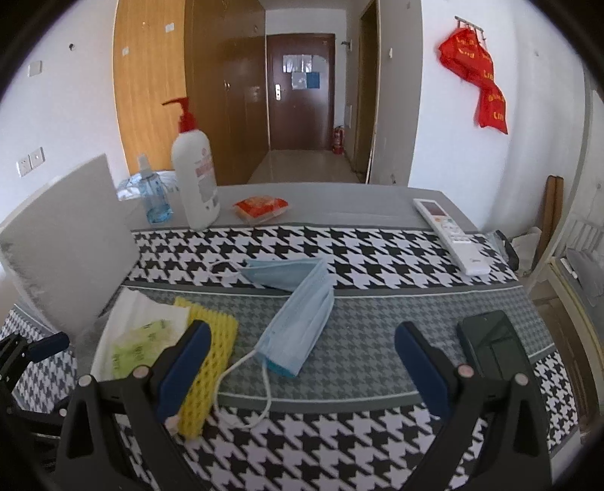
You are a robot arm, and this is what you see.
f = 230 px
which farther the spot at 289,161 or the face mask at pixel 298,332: the spot at 289,161
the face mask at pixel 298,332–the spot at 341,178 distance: 253 cm
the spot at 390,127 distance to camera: 135 cm
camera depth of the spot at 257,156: 278 cm
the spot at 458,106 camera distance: 83 cm
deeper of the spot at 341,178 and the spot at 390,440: the spot at 341,178
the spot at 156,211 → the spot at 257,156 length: 275 cm
